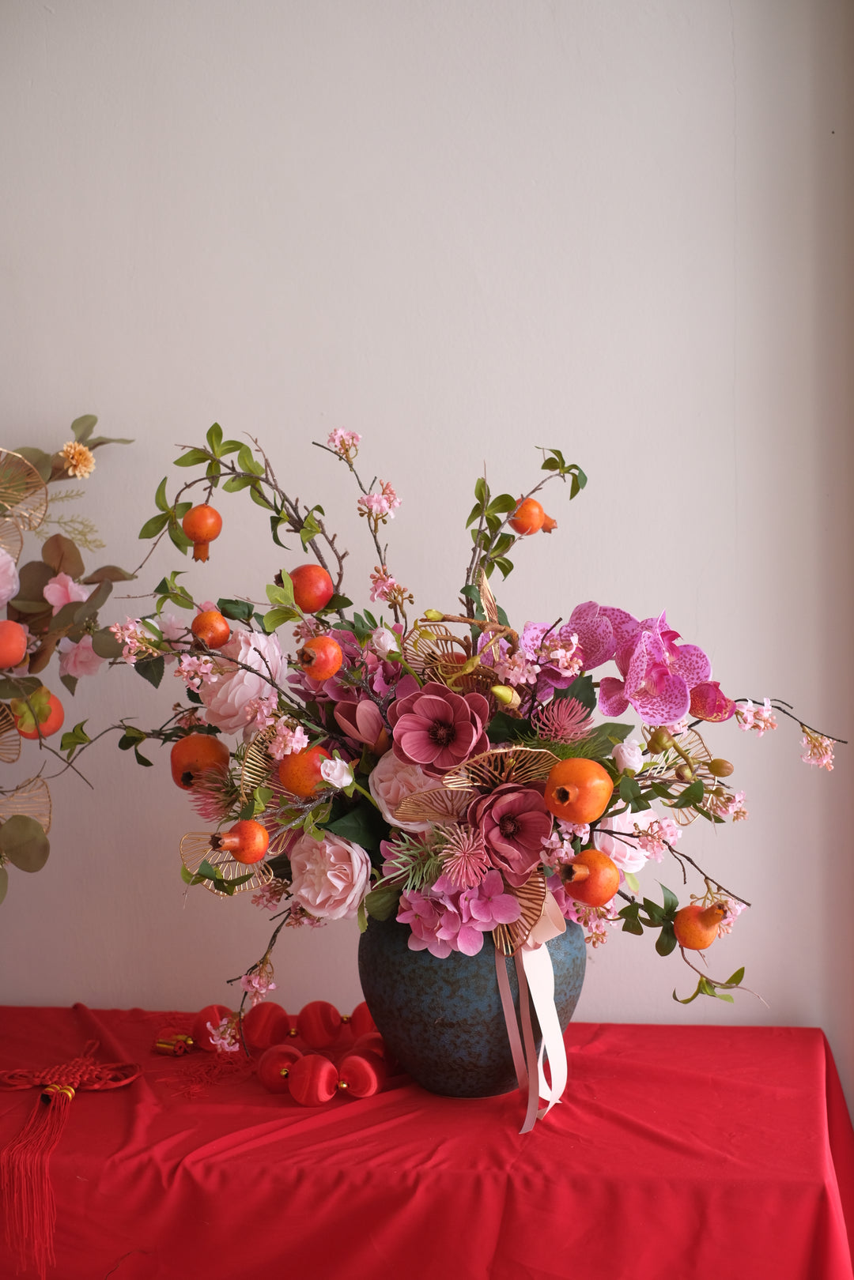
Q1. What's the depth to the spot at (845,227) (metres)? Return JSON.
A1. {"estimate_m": 1.52}

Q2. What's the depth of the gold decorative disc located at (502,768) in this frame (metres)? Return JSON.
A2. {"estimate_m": 1.18}

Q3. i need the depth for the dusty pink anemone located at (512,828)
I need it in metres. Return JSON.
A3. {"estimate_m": 1.19}

